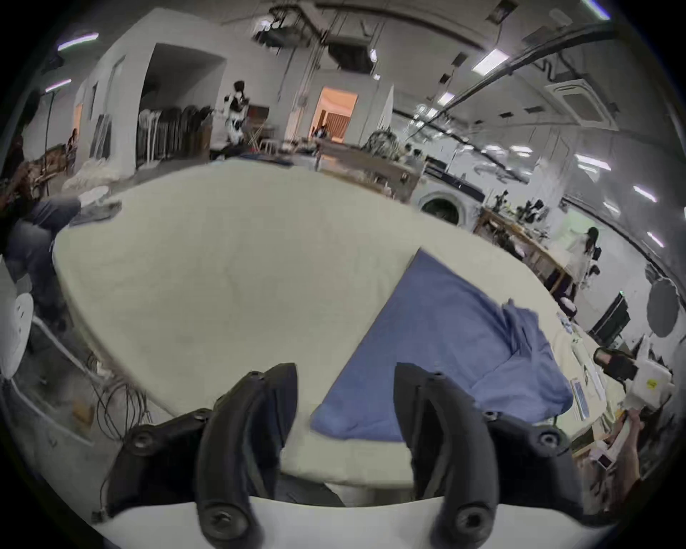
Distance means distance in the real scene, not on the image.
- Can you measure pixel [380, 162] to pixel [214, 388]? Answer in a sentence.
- In the real scene, pixel [380, 162] and pixel [214, 388] are separated by 170.8 cm, point to point.
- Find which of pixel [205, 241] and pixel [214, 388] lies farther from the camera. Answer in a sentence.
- In terms of distance to the camera, between pixel [205, 241] and pixel [214, 388] the larger belongs to pixel [205, 241].
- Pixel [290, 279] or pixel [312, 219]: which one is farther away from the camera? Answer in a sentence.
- In terms of distance to the camera, between pixel [290, 279] and pixel [312, 219] the larger belongs to pixel [312, 219].
